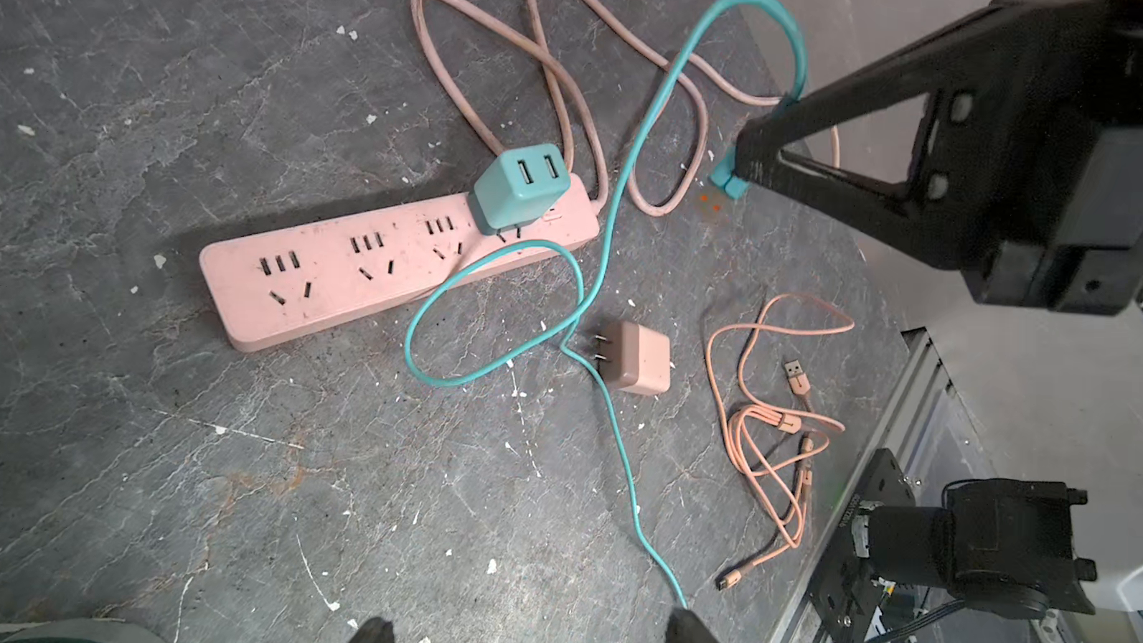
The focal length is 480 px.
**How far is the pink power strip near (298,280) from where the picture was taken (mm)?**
223mm, roughly.

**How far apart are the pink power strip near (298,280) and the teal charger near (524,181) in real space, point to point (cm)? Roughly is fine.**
That's roughly 12cm.

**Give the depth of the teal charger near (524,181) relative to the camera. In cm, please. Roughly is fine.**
24cm from the camera.

